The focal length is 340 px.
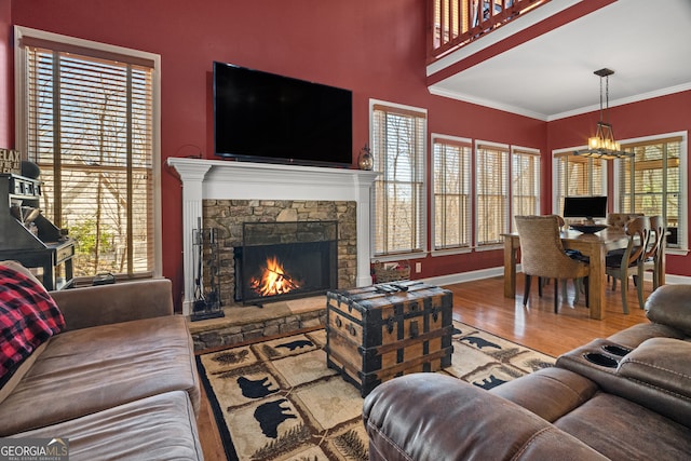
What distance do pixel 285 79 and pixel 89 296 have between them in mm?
2574

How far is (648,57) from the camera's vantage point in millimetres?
3797

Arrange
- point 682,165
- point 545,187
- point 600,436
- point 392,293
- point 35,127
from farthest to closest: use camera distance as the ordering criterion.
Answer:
point 545,187 > point 682,165 > point 35,127 > point 392,293 > point 600,436

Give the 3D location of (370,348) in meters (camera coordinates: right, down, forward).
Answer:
(0.14, 0.67, 1.91)

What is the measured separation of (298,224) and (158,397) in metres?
2.49

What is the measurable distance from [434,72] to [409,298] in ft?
11.6

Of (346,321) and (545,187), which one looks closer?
(346,321)

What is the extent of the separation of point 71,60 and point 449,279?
476 cm

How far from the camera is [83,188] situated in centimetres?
278

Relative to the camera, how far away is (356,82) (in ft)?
13.2

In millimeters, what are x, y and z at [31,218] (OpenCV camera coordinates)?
(-2111, -80, 2271)

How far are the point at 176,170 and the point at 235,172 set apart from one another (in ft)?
1.67

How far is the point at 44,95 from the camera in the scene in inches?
103

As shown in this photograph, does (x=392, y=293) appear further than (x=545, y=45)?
No

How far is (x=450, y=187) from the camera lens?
16.0 feet

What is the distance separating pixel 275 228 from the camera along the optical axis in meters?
3.40

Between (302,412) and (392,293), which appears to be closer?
(302,412)

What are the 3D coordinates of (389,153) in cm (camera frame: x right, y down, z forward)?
(56, -98, 430)

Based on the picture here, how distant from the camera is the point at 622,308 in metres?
3.58

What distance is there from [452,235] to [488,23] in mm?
2662

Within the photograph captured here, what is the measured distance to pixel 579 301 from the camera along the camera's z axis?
3.88m

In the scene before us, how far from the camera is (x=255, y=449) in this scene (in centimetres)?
151

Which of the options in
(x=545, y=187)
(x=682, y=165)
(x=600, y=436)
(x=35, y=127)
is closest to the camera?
(x=600, y=436)
